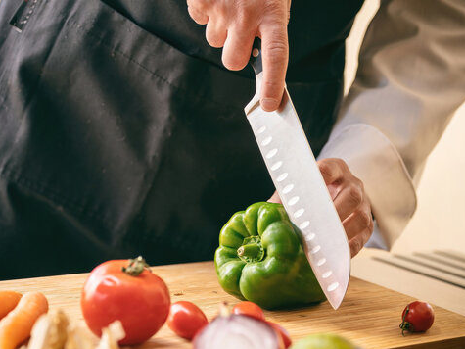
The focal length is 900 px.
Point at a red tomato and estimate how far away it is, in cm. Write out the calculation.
Location: (125, 300)
Edge pixels: (84, 284), (167, 315)
Span in the image = √((167 - 84)² + (315 - 284)²) = 89 px
Physical span ≈ 6.6 cm
Distance = focal length · physical span / span in the image = 900 · 6.6 / 89 = 66.7 cm
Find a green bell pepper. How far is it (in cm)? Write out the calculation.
Location: (265, 259)
Edge pixels: (232, 216), (300, 305)
Span in the image = √((300 - 232)² + (305 - 216)²) = 112 px
Physical span ≈ 9.7 cm
Distance = focal length · physical span / span in the image = 900 · 9.7 / 112 = 77.9 cm
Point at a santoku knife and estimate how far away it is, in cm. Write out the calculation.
Location: (302, 188)
Edge pixels: (255, 41), (343, 298)
Span in the image = √((343 - 255)² + (298 - 41)²) = 272 px
Physical span ≈ 23.0 cm
Distance = focal length · physical span / span in the image = 900 · 23.0 / 272 = 76.1 cm
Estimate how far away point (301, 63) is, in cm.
93.9
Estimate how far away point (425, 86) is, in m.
0.925
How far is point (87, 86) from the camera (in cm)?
92.0
